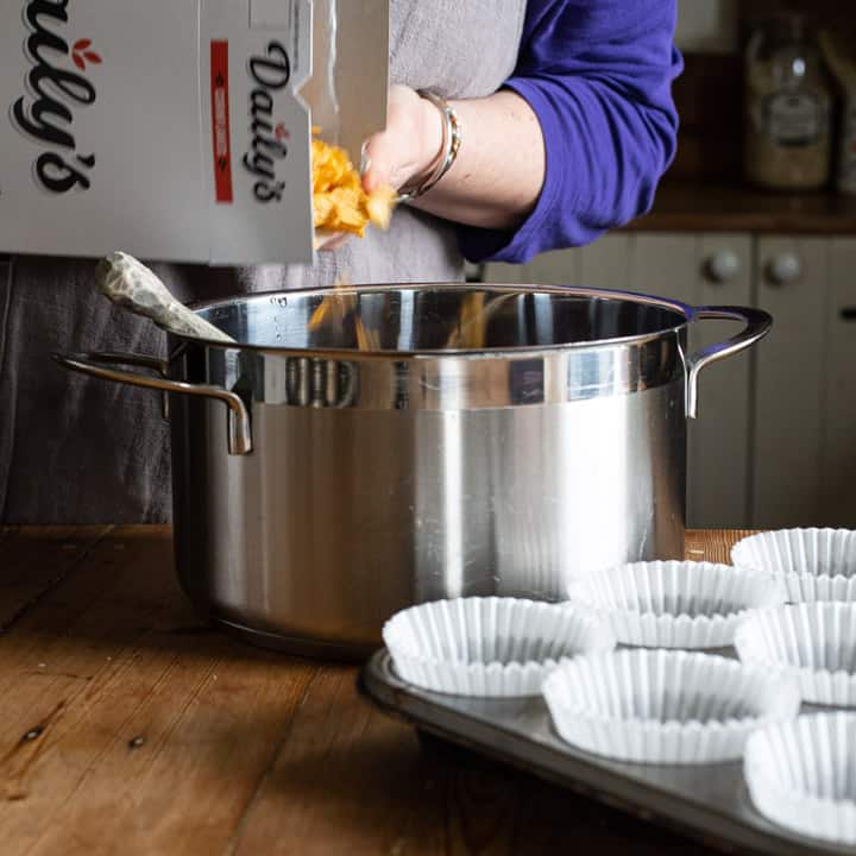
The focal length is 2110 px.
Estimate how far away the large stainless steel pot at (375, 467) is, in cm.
73.1
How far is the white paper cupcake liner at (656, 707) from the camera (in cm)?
64.3
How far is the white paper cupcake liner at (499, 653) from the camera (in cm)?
69.6
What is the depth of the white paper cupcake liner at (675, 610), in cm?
73.3
